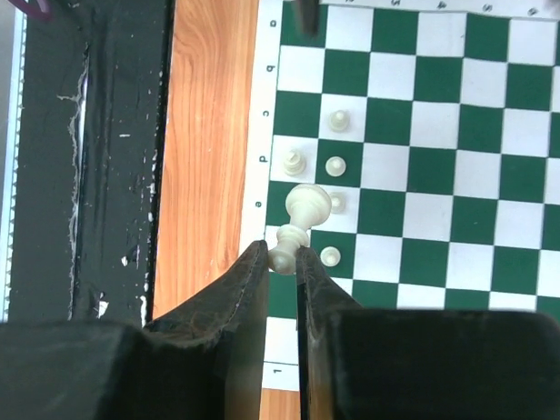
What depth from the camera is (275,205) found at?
319mm

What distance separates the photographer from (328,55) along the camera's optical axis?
31.6 centimetres

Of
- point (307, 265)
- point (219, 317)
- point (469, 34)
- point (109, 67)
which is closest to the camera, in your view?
point (219, 317)

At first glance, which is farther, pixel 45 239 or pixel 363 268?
pixel 45 239

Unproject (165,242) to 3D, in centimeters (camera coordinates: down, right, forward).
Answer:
(2.7, -9.5, 32.9)

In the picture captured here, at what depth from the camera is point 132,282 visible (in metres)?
0.332

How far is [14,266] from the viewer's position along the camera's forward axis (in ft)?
1.103

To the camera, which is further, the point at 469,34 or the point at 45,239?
the point at 45,239

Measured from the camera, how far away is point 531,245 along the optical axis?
0.302 m

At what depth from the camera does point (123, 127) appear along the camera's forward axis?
331 mm

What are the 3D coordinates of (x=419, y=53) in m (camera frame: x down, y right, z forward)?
(-0.127, 0.113, 0.309)

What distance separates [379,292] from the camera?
0.313 m

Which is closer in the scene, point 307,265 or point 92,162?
point 307,265

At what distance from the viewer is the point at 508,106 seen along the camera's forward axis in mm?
303

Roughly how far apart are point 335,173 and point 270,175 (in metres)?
0.053

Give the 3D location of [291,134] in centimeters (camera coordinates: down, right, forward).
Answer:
(-6.2, 1.0, 31.8)

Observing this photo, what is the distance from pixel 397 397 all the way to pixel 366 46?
325mm

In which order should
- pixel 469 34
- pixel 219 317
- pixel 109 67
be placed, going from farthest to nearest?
pixel 109 67
pixel 469 34
pixel 219 317

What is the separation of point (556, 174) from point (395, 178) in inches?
5.07

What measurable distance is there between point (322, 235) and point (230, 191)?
0.274 ft

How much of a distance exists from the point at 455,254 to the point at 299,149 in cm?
15.1

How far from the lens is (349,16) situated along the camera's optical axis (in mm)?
314

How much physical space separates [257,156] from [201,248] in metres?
0.089
